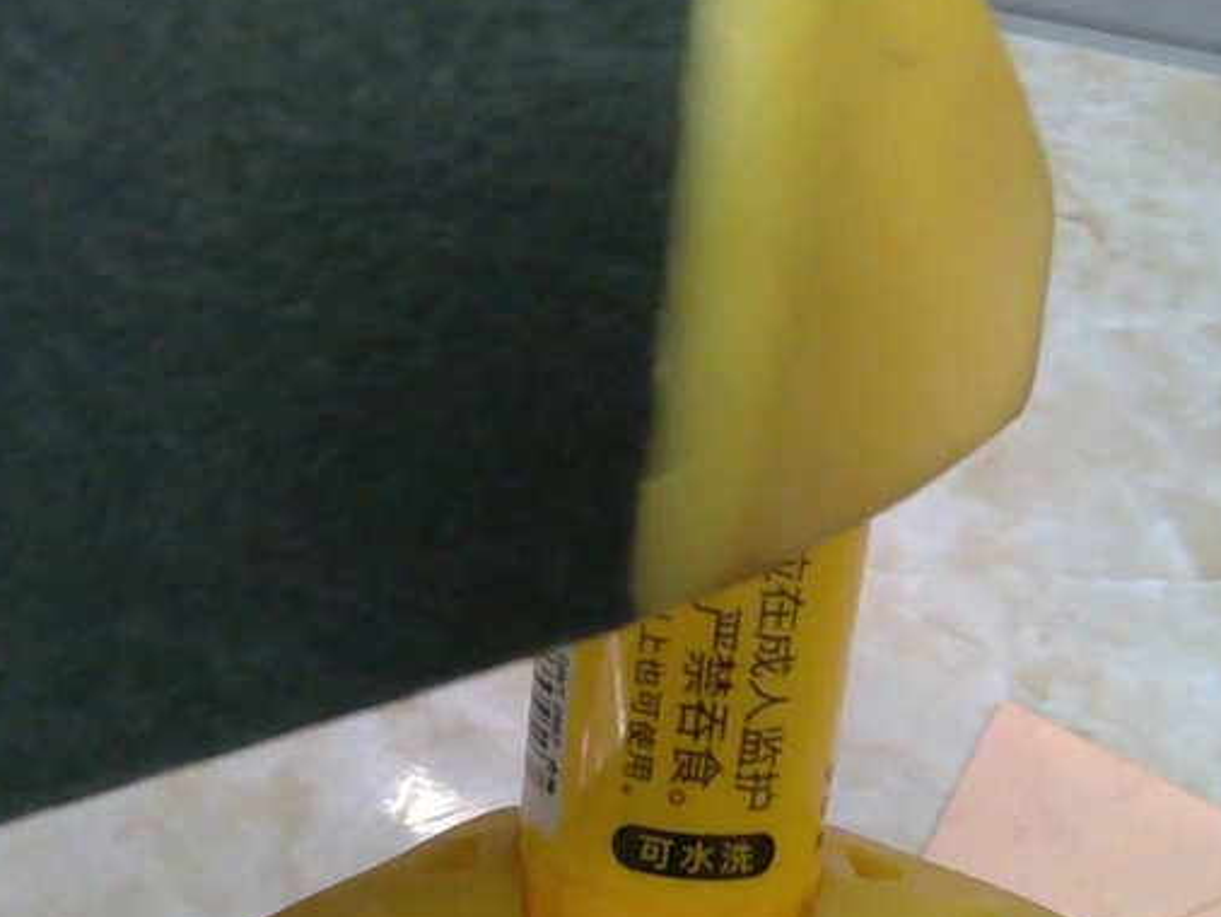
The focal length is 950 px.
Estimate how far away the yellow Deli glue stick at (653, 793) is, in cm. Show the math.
Real span ≈ 2.2 cm
Edges: (527, 776), (823, 818)
Apparent span = √((823 − 527)² + (818 − 776)²) = 299 px
Distance from the camera = focal length × real span / apparent span = 950 × 2.2 / 299 = 7.0 cm
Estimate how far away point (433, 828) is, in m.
0.34
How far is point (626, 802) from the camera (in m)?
0.07
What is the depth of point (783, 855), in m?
0.07
